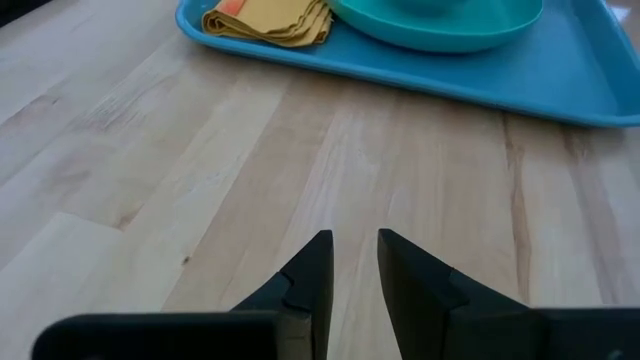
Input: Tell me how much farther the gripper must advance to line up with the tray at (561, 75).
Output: 24.1 cm or so.
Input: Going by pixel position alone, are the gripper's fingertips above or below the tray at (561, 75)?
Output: The gripper's fingertips appear below the tray at (561, 75) in the camera image.
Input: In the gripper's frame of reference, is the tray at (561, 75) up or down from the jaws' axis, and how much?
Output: Should be 4.8 cm up.
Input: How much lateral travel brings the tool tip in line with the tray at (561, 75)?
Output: Best guess: 22.7 cm to the right.
